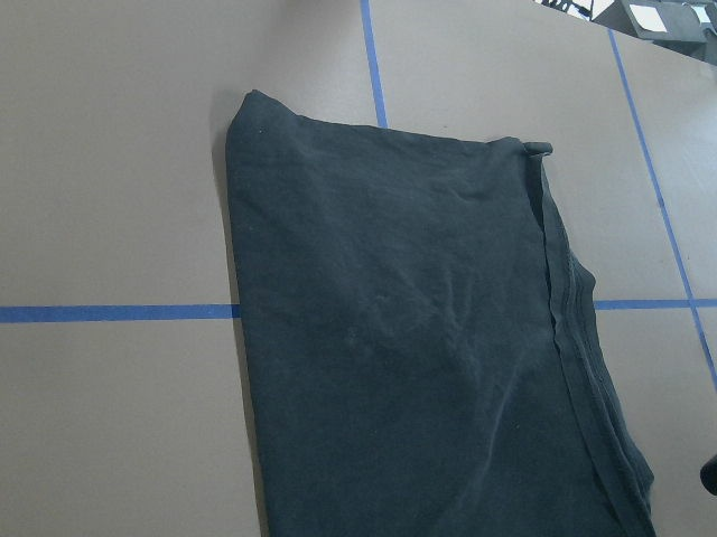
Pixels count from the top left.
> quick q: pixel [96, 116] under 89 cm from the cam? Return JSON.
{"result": true}
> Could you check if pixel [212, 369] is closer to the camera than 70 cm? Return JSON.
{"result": true}
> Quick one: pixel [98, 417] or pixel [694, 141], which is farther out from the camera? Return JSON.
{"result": "pixel [694, 141]"}
